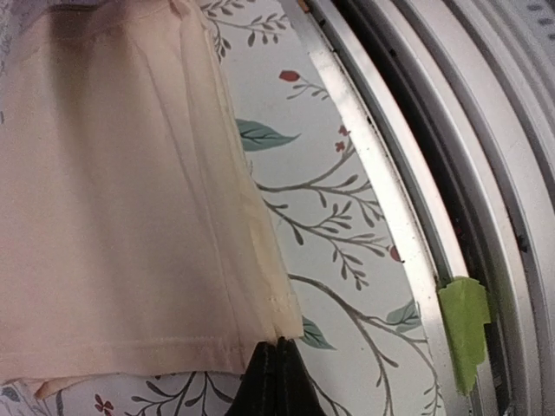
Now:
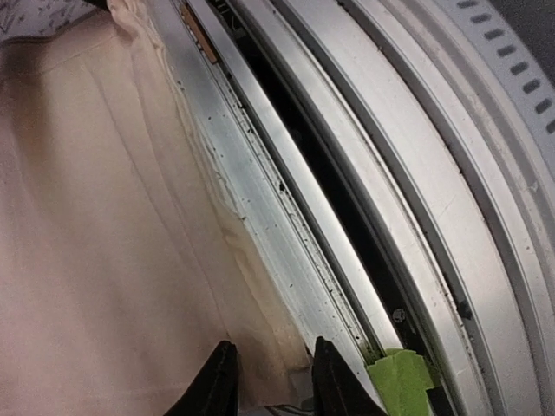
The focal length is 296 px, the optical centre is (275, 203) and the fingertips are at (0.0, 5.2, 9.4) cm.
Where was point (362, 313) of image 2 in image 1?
[437, 238]
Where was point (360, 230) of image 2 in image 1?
[435, 164]
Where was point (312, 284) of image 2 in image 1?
[395, 206]
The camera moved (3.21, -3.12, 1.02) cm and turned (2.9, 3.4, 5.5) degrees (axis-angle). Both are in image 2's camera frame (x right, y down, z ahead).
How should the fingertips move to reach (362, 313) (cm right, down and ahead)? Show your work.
In image 1: (437, 238)
Lens distortion: too large to triangulate
Depth ~ 11.6 cm
Right of the camera ~ 3.7 cm
Down from the camera ~ 4.6 cm
From the fingertips = (right, down, depth) - fingertips = (3.7, 4.6, 11.6) - (0.0, 5.2, 9.4) = (3.7, -0.6, 2.2) cm
Would the fingertips close on that exact spot? no
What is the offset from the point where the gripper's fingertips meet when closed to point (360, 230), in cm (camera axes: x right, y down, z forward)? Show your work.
In image 1: (435, 164)
Lens distortion: too large to triangulate
Depth ~ 12.2 cm
Right of the camera = (x - centre x) * depth / focal length = (360 - 275) * 12.2 / 296 = 3.5 cm
Down from the camera = (y - centre y) * depth / focal length = (230 - 203) * 12.2 / 296 = 1.1 cm
From the fingertips = (right, down, depth) - fingertips = (3.5, 1.1, 12.2) - (0.0, 5.2, 9.4) = (3.5, -4.1, 2.8) cm
Would the fingertips close on that exact spot? no
